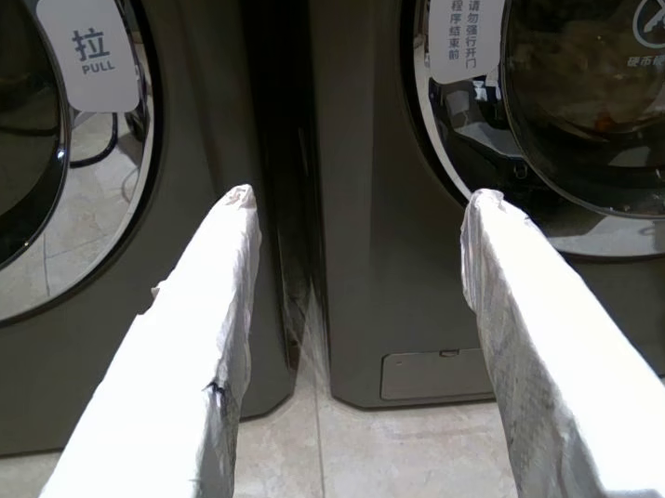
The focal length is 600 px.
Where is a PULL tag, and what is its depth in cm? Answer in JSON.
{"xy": [92, 44], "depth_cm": 41.9}
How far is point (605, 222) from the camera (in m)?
0.582
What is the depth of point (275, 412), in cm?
86.1
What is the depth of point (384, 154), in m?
0.519
